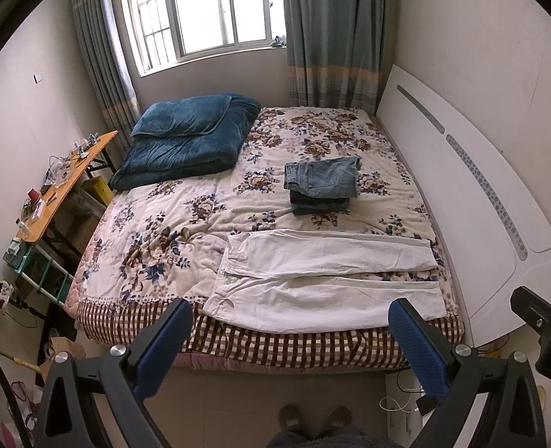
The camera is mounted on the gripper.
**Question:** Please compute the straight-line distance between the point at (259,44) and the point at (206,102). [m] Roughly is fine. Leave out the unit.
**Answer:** 1.0

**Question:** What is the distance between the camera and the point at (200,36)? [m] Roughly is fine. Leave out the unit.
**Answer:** 1.7

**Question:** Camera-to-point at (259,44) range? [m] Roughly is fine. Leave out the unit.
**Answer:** 1.8

